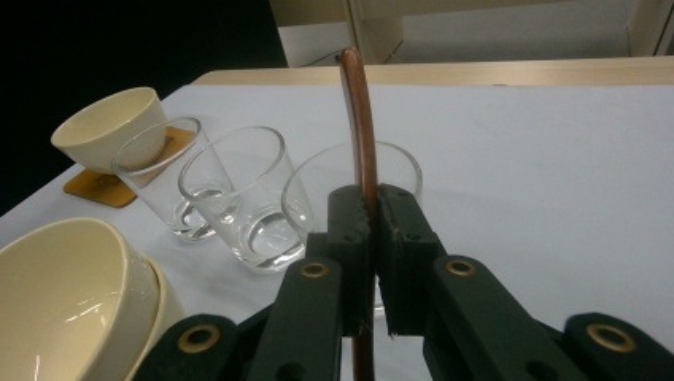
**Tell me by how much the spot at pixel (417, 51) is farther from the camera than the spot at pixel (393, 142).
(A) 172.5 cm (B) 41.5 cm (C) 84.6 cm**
A

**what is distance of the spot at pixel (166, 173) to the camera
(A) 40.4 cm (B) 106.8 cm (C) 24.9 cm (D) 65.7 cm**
C

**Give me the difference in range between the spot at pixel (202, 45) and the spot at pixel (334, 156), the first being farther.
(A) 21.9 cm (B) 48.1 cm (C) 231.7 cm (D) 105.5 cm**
D

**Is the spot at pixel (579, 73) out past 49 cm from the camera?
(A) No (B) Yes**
A

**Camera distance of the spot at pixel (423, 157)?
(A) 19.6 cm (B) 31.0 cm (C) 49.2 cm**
B

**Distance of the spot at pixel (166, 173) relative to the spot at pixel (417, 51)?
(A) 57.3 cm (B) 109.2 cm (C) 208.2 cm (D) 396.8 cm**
C

